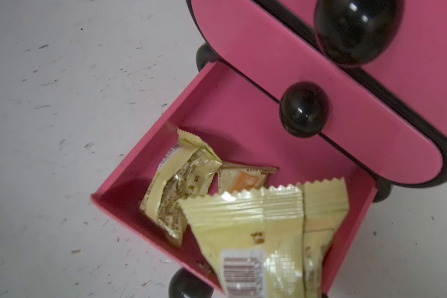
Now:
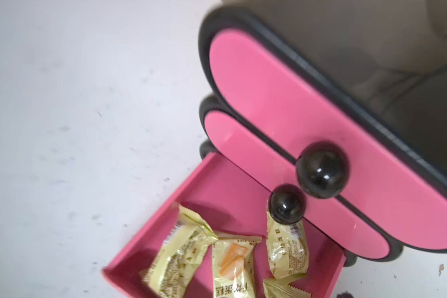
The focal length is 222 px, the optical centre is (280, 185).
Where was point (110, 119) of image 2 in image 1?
[94, 34]
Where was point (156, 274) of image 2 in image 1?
[152, 200]
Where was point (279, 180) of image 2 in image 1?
[292, 78]
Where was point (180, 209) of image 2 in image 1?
[179, 134]
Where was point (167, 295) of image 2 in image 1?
[167, 223]
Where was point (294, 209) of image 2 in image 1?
[313, 114]
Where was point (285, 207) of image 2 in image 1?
[301, 111]
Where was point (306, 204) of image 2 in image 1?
[329, 111]
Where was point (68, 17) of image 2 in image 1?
out of view
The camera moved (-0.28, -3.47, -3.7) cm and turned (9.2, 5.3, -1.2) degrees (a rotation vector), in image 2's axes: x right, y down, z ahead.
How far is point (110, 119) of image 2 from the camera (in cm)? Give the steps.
Same point in image 1: (94, 34)
Lens distortion: small, but non-square pixels can throw off triangulation
Depth by eye ≈ 25.3 cm
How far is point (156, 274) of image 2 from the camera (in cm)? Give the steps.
Same point in image 1: (152, 200)
Lens distortion: small, but non-square pixels can throw off triangulation
Depth by eye ≈ 17.9 cm
